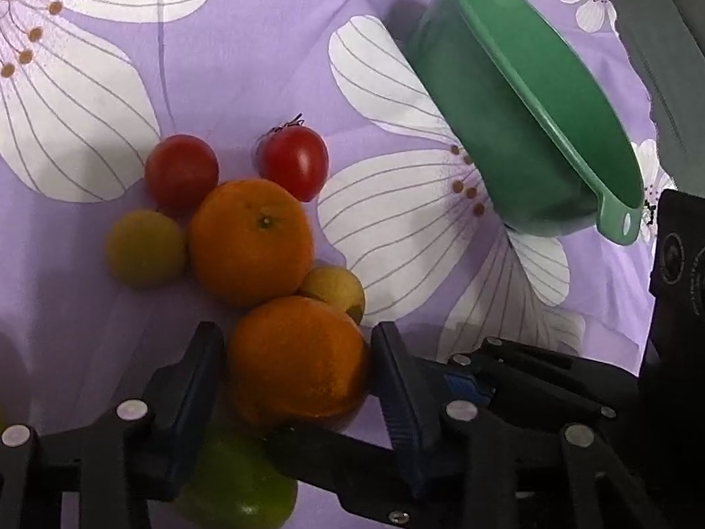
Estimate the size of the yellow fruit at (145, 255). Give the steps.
Physical size ≈ 2.4 cm
Endpoints: (145, 210), (145, 288)
Apparent size = 288 - 210 = 78 px
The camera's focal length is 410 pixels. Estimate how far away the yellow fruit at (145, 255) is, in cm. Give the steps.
Depth = focal length * physical size / apparent size = 410 * 2.4 / 78 = 12.6 cm
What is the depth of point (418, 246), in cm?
18.1
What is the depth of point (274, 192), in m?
0.128
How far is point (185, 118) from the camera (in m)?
0.165
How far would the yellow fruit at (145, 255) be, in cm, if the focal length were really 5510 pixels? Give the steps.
Depth = focal length * physical size / apparent size = 5510 * 2.4 / 78 = 169.5 cm
